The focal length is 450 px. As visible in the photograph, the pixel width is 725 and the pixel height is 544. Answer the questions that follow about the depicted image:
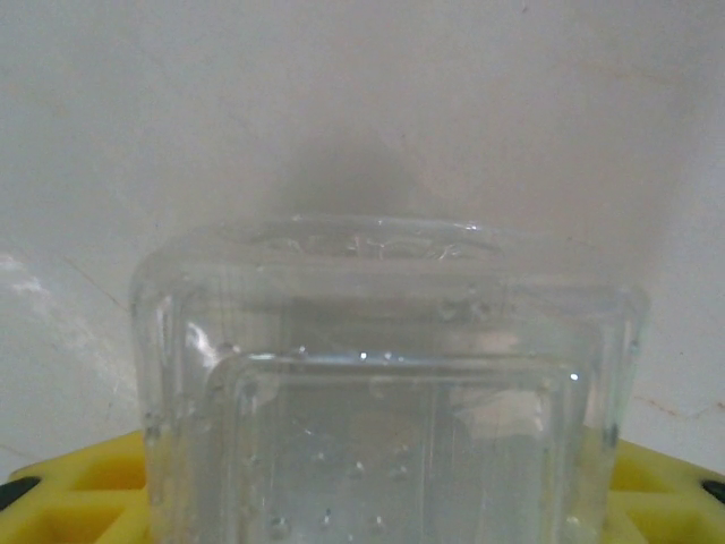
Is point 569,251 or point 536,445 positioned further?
point 569,251

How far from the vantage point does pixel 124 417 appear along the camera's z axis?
10.4cm

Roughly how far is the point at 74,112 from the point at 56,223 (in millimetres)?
24

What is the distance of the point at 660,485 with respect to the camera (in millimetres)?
63

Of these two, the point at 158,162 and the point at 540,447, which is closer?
the point at 540,447

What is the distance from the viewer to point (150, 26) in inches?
3.54

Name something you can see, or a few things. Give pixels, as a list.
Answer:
- clear bottle (385, 385)

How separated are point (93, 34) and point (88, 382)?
0.07 m

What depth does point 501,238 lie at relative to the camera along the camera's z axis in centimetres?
10.3

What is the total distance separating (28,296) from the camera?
98 mm

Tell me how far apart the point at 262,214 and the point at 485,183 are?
0.05m

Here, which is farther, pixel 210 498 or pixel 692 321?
pixel 692 321

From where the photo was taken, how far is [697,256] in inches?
4.21

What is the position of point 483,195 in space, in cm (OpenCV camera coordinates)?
(2.8, -1.7, 10.1)

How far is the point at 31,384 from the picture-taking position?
3.99 inches

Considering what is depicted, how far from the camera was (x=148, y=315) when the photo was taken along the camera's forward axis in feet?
0.33

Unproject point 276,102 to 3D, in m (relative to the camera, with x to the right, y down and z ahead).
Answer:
(-0.018, -0.036, 0.094)

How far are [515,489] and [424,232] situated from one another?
0.06 metres
